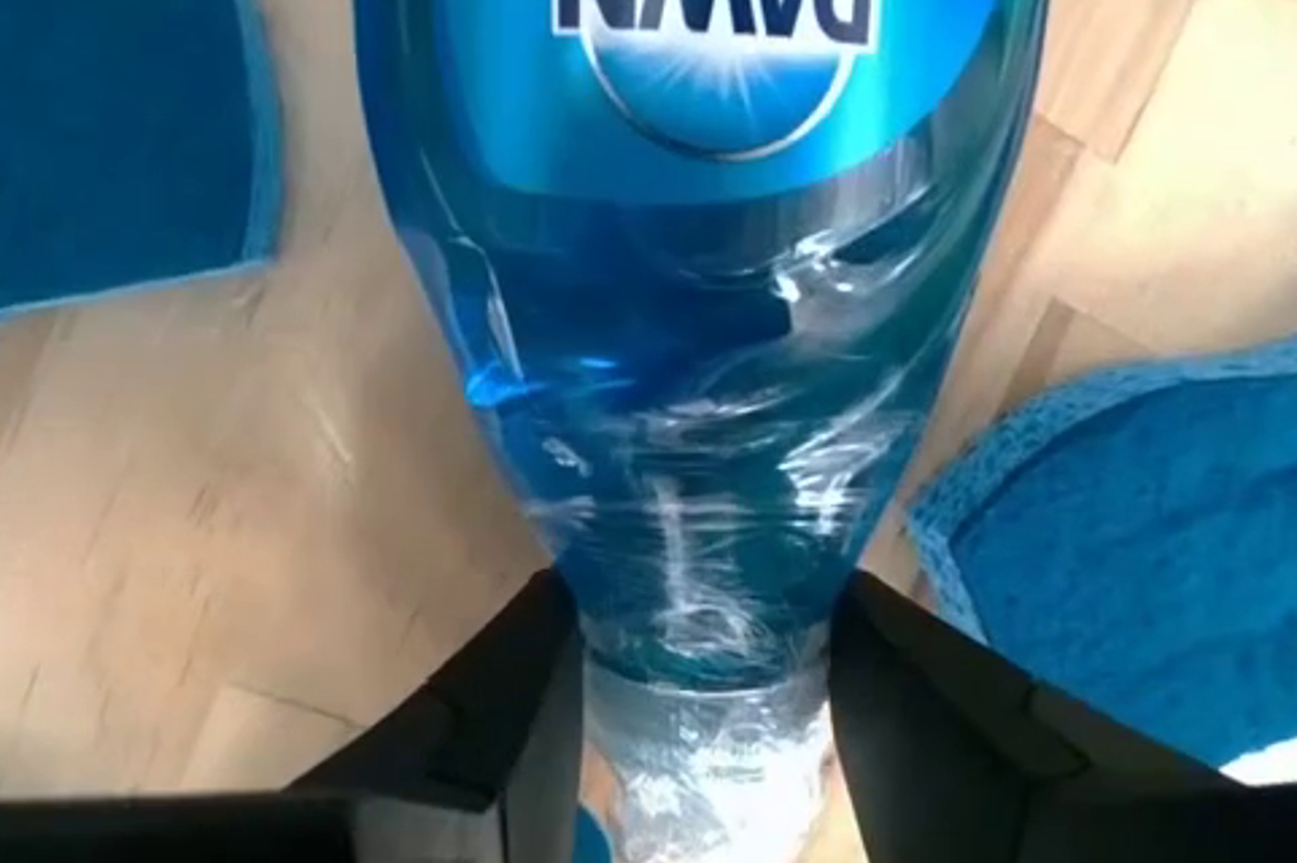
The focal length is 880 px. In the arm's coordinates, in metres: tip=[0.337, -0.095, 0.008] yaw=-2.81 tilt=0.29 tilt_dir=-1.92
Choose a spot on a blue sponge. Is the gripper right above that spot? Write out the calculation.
Blue sponge: pixel (1198, 532)
Where the gripper would land: (717, 605)
Gap right in the image ≈ 0.074 m
Gap up in the image ≈ 0.005 m
Image right, in the arm's axes = (cos(yaw), sin(yaw)) = (cos(-2.81), sin(-2.81)) = (-0.946, -0.326)
Image up, in the arm's axes = (-sin(yaw), cos(yaw)) = (0.326, -0.946)
Move = gap right × image right + gap up × image up = 0.074 × (-0.946, -0.326) + 0.005 × (0.326, -0.946) = (-0.068, -0.029) m
Goal = tip + move = (0.337, -0.095) + (-0.068, -0.029) = (0.269, -0.124) m
Length of the move = √((-0.068)² + (-0.029)²) = 0.074 m
Lined up (within 0.02 m)? 0.074 ≥ 0.02, so no
